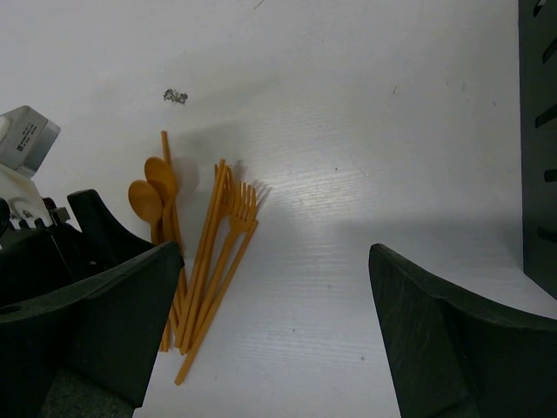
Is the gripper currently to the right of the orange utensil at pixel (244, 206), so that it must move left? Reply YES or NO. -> YES
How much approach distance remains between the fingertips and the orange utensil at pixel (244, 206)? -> roughly 11 centimetres
